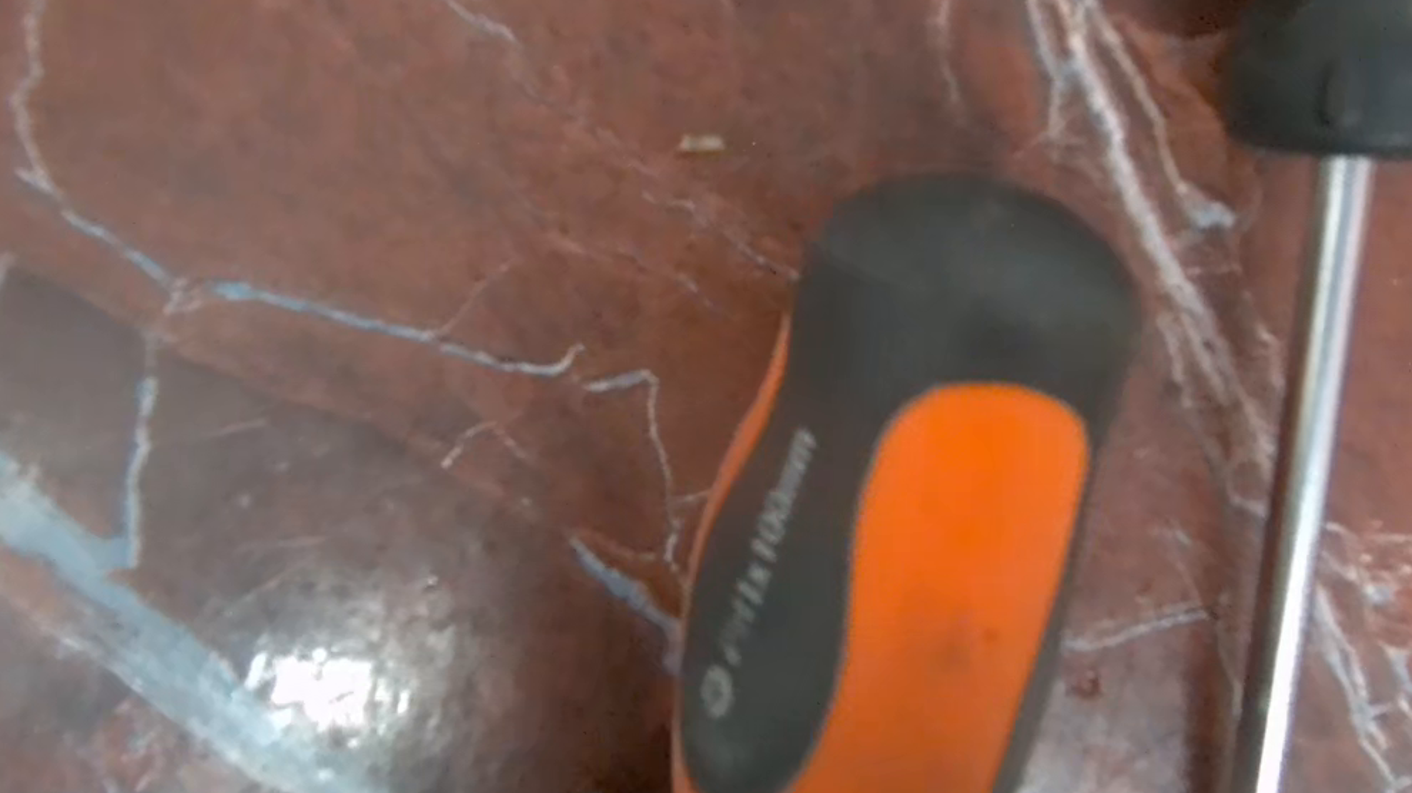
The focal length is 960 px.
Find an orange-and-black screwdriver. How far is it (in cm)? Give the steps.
Pixel: (906, 472)
Opposite edges: (683, 647), (1026, 738)
Apparent span = √((1026 − 683)² + (738 − 647)²) = 355 px
Real span ≈ 2.8 cm
Distance from the camera = focal length × real span ÷ apparent span = 960 × 2.8 ÷ 355 = 7.6 cm
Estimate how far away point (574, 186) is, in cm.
8.9
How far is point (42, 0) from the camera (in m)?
0.08
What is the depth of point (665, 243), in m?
0.09
